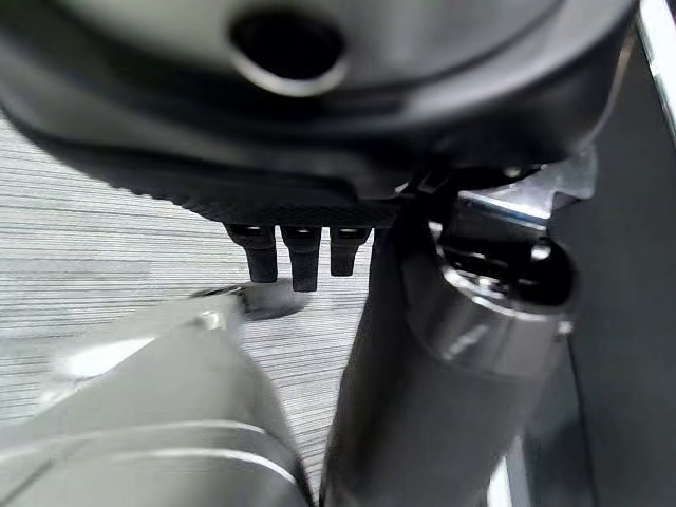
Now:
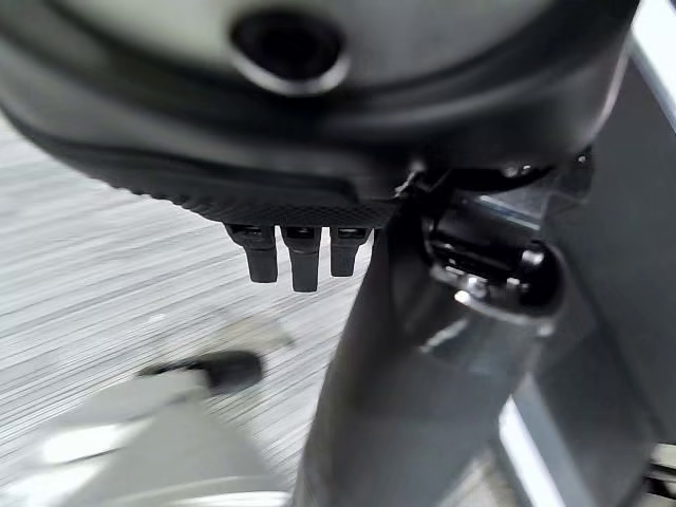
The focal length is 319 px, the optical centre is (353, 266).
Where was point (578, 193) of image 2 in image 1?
on the gripper
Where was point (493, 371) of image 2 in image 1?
on the gripper
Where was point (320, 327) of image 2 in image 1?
[334, 317]
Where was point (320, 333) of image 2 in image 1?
[332, 321]
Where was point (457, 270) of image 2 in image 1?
moved
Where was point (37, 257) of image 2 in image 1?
hidden
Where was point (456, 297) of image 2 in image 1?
moved
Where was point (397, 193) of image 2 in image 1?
on the gripper
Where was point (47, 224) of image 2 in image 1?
hidden
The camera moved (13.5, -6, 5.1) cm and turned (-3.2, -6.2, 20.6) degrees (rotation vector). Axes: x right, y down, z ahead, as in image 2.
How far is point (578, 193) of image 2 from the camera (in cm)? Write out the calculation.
In image 1: it moves with the camera, so can't triangulate
Depth ≈ 6.7 cm
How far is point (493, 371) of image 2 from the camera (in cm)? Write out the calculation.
In image 1: it moves with the camera, so can't triangulate
Depth ≈ 6.4 cm
